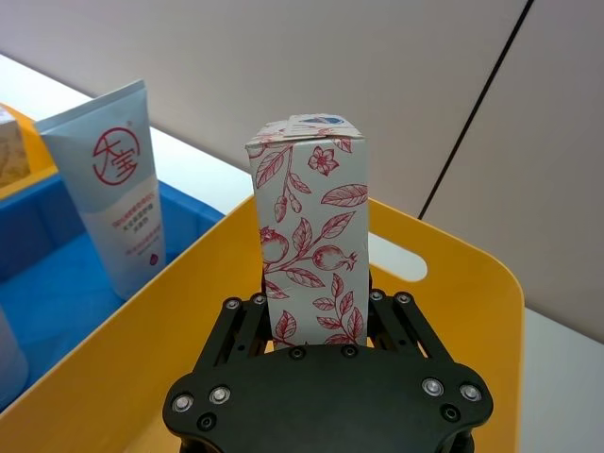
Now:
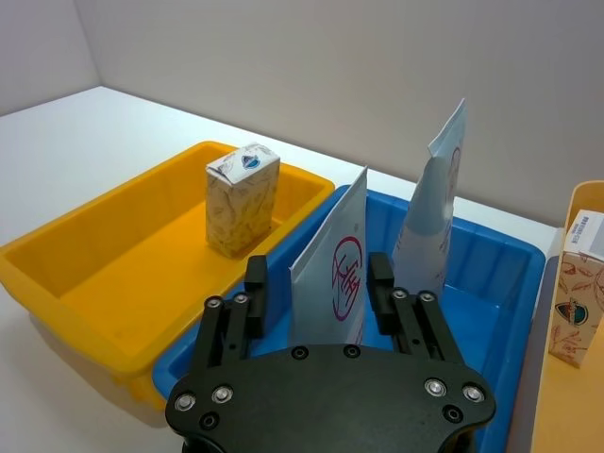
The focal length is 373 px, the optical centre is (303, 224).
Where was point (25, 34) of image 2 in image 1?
out of view
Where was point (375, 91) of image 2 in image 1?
[170, 57]
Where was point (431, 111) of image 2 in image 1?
[217, 86]
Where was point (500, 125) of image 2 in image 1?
[270, 108]
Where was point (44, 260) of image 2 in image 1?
out of view
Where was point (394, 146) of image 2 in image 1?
[195, 117]
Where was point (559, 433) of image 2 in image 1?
hidden
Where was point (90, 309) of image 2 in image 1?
out of view
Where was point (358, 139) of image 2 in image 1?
[165, 105]
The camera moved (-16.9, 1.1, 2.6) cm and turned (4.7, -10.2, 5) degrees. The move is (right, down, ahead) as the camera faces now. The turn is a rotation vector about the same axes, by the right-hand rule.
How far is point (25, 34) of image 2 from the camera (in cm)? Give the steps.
Match in image 1: out of view, so can't triangulate
Depth by eye ~ 62.5 cm
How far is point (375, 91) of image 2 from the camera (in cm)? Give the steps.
Match in image 1: (170, 57)
Lens distortion: small
With the camera's turn undone = (170, 57) rotated by (-4.7, 10.2, -5) degrees = (232, 108)
Shift in x = 232 - 375 = -143 px
Pixels from centre = 232 - 303 = -71 px
Depth = (focal length * move right - pixels from centre * move ahead) / shift = (373 * (-16.9) - (-71) * 2.6) / (-143) = (-6303.7 - (-184.6)) / (-143) = -6119.1 / (-143) = 42.8 cm
